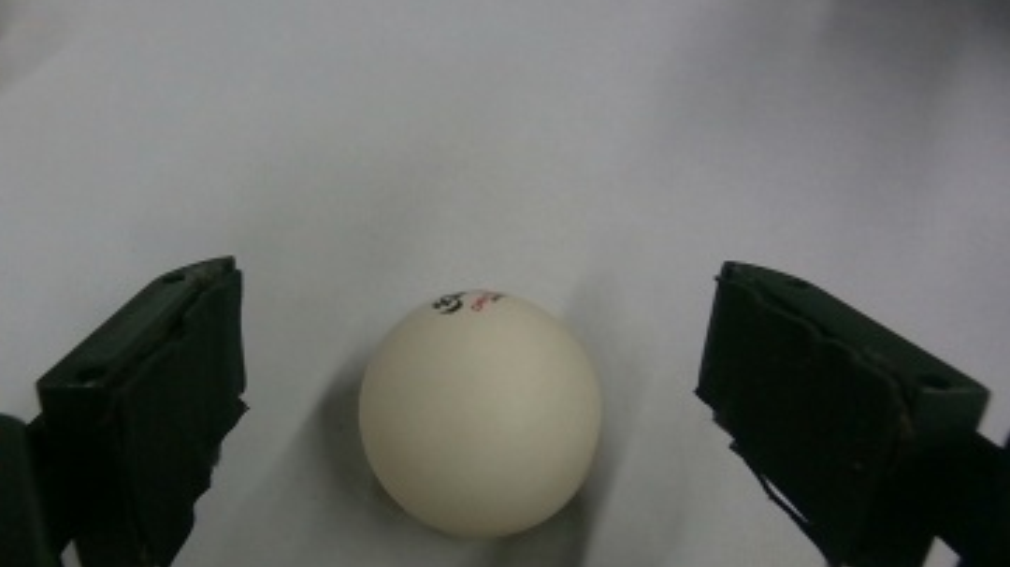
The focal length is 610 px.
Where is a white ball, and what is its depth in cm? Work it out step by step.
Location: (481, 391)
Edge pixels: (479, 293), (479, 534)
Size in the image = 534 - 293 = 241 px
True size ≈ 3.7 cm
Distance = focal length * true size / size in the image = 610 * 3.7 / 241 = 9.4 cm
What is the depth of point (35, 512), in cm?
5.2
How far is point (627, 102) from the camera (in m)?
0.169
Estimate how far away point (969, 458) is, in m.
0.061
